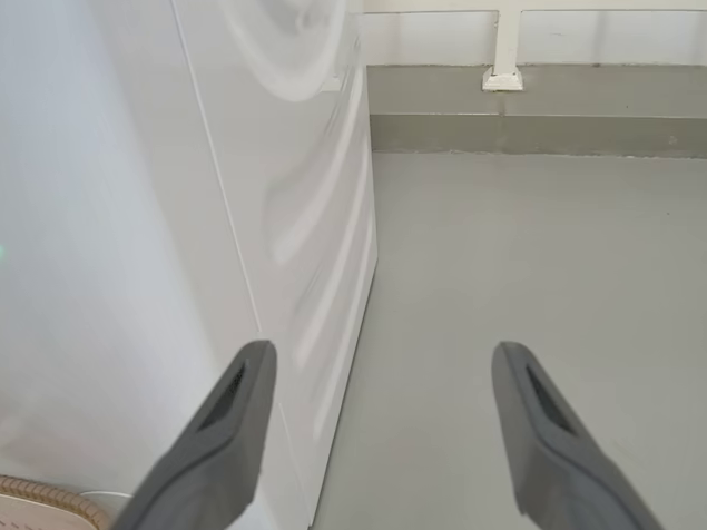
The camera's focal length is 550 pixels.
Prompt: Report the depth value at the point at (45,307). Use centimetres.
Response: From the lens, the point at (45,307) is about 26.7 centimetres away.

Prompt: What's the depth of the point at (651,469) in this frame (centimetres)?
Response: From the viewpoint of this photo, the point at (651,469) is 52.5 centimetres away.

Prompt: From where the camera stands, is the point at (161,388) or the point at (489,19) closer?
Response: Looking at the point at (161,388) and the point at (489,19), what sits nearer the lens is the point at (161,388).

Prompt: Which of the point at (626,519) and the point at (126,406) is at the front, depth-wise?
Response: Weighing the point at (626,519) against the point at (126,406) for camera distance, the nearer is the point at (626,519).

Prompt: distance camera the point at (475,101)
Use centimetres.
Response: The camera is separated from the point at (475,101) by 108.6 centimetres.

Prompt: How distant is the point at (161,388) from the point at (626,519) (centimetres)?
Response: Going straight from the point at (626,519) to the point at (161,388) covers 26.8 centimetres.

